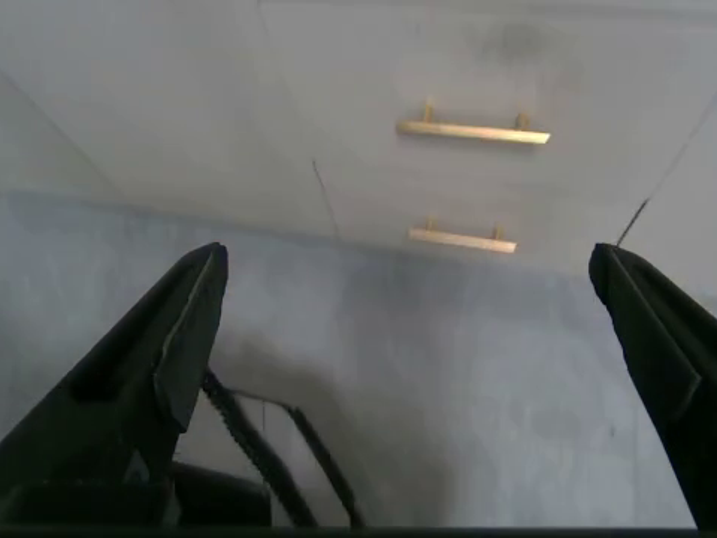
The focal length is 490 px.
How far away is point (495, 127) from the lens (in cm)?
50.7

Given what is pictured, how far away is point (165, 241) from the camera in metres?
0.996

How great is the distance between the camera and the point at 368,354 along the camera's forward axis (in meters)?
0.833

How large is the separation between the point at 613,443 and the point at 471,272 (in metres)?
0.342

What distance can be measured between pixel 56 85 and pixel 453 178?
52.4cm

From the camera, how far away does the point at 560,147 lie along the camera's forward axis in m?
0.510

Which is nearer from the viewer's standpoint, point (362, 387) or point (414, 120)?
point (414, 120)

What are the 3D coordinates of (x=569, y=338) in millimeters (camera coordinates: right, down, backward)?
(342, 113, -775)

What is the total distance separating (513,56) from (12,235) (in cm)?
110.5

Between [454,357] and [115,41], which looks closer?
[115,41]

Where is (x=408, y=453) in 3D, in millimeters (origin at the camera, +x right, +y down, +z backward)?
(79, 290, -763)

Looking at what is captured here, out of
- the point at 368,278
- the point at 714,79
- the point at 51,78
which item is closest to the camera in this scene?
the point at 714,79

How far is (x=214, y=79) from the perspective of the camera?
1.786ft

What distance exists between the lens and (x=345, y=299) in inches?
34.66

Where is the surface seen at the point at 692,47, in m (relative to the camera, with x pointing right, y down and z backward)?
(0.267, -0.177, -0.376)

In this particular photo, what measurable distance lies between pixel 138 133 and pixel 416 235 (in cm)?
42.1

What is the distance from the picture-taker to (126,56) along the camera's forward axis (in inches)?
21.61

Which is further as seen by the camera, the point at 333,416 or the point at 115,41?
the point at 333,416

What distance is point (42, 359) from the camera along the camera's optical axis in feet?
3.123

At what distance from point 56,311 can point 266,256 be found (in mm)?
439

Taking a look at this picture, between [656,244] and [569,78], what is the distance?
315mm

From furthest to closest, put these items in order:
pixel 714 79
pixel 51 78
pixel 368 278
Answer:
pixel 368 278
pixel 51 78
pixel 714 79

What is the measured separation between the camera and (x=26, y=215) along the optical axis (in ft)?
3.571
